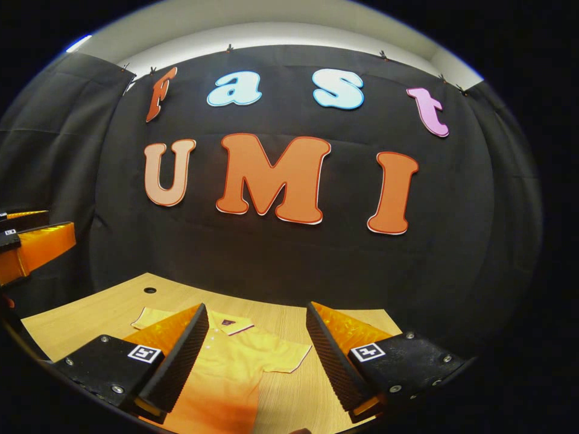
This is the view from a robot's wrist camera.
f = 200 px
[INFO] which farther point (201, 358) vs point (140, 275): Point (140, 275).
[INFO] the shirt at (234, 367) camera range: 29 centimeters.
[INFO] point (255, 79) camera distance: 59 centimeters.
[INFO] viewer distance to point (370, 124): 58 centimeters.
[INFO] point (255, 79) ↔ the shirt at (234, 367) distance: 106 centimeters.
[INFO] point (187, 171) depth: 62 centimeters.
